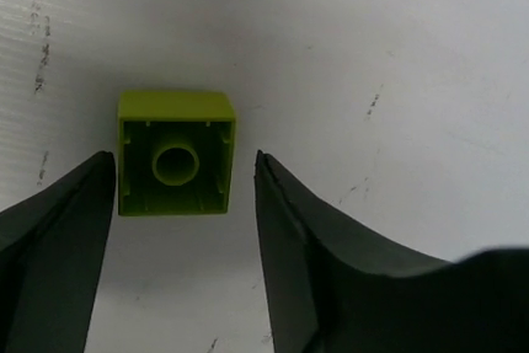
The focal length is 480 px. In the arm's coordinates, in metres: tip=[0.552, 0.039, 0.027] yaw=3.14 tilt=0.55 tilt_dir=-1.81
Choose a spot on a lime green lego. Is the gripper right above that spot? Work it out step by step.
Lime green lego: pixel (175, 133)
Going straight down, the gripper lands at: (184, 163)
Gap right in the image ≈ -0.003 m
Gap up in the image ≈ 0.014 m
Image right, in the arm's axes = (cos(yaw), sin(yaw)) = (cos(3.14), sin(3.14)) = (-1.000, 0.002)
Image up, in the arm's axes = (-sin(yaw), cos(yaw)) = (-0.002, -1.000)
Move = gap right · image right + gap up · image up = -0.003 · (-1.000, 0.002) + 0.014 · (-0.002, -1.000) = (0.003, -0.014) m
New position = tip + move = (0.552, 0.039) + (0.003, -0.014) = (0.555, 0.025) m
Distance to move = √(0.003² + (-0.014)²) = 0.014 m
Lined up (within 0.02 m)? 0.014 < 0.02, so yes
